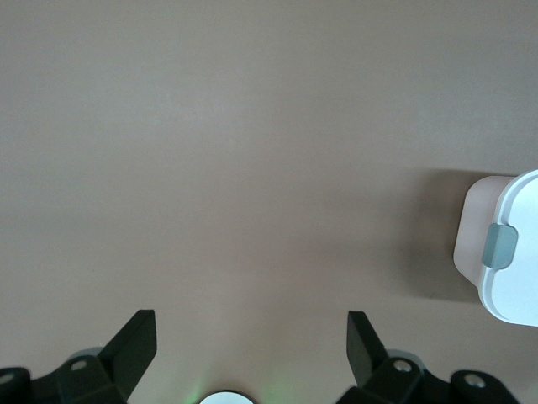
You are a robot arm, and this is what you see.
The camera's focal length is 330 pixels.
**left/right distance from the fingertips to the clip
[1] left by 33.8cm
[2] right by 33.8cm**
[2] right by 33.8cm

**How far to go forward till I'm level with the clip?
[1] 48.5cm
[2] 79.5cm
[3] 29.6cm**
[3] 29.6cm

